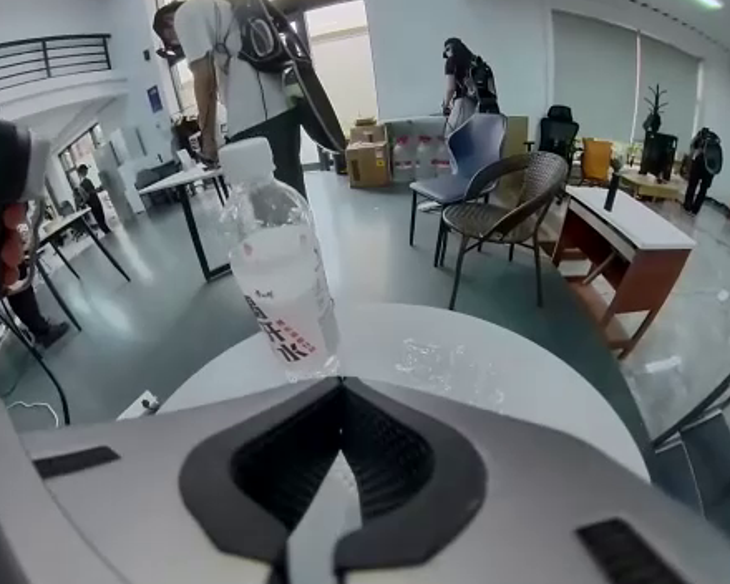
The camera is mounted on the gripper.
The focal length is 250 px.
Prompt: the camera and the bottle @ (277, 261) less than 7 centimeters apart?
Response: No.

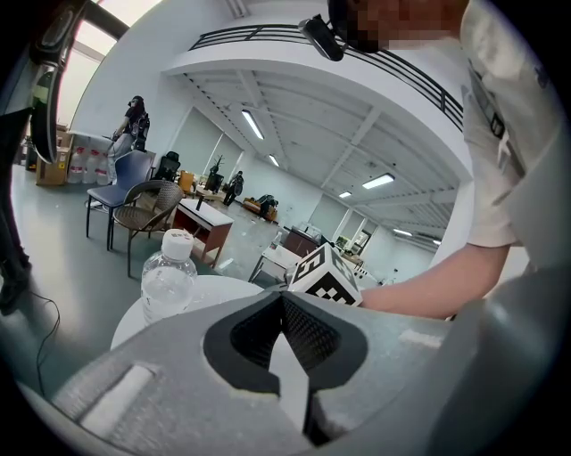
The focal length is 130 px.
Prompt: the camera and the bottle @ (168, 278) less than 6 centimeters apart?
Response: No.

